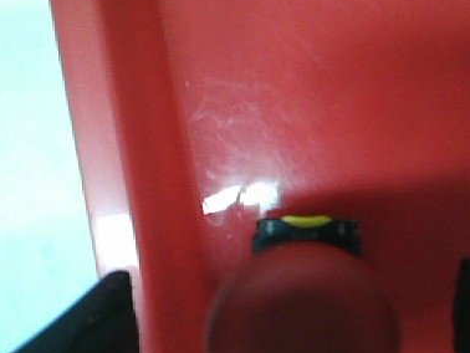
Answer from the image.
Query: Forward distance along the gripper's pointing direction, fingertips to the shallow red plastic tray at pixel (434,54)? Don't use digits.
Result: four inches
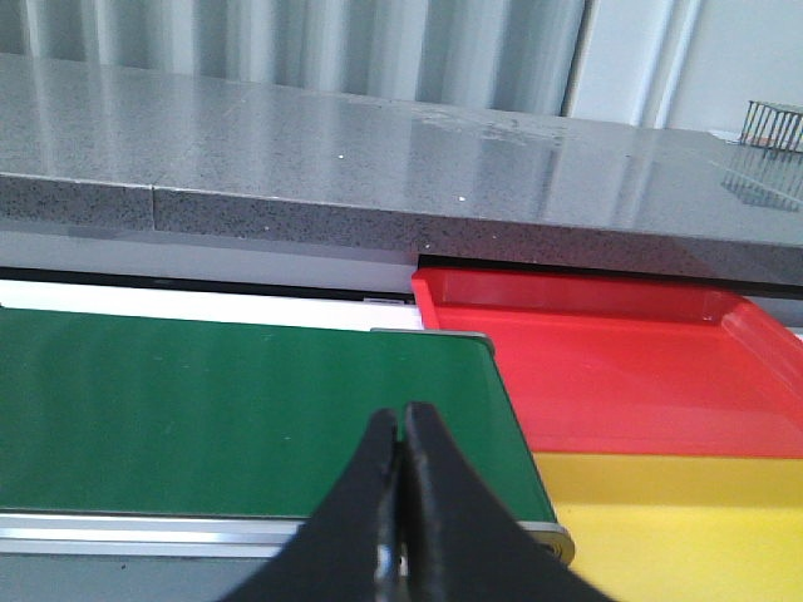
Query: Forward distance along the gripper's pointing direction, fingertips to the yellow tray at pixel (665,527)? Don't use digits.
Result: seven inches
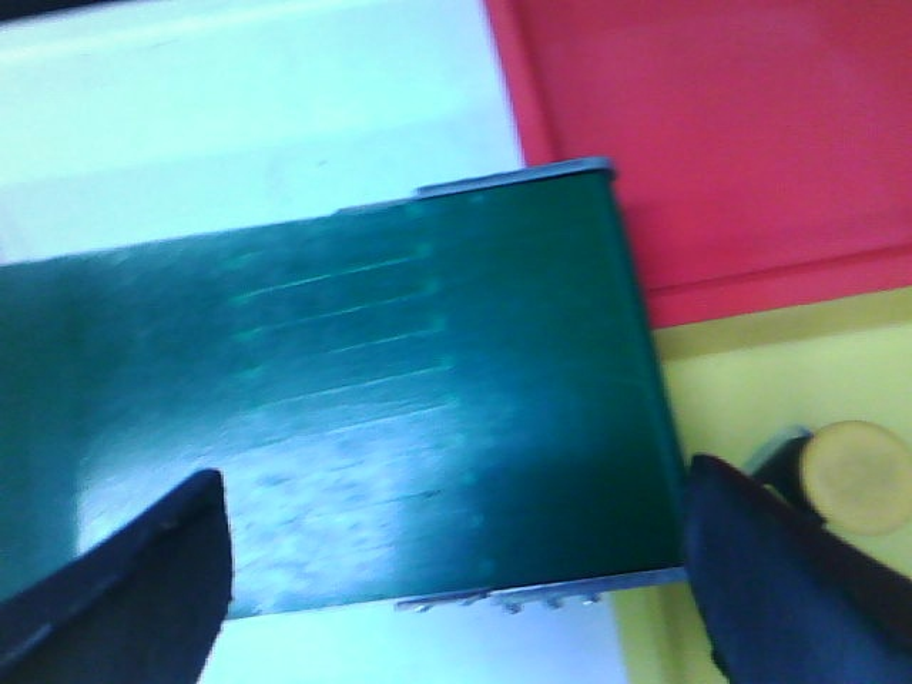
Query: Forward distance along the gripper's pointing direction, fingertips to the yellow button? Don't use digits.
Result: four inches
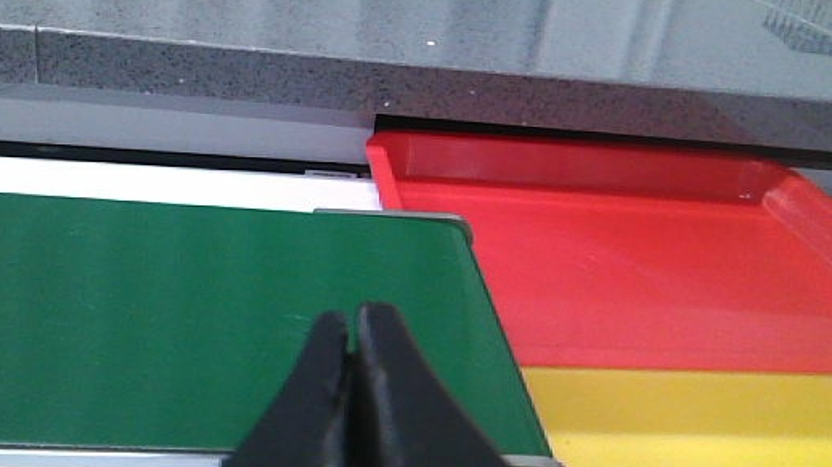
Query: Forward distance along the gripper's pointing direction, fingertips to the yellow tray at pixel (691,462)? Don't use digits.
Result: seven inches
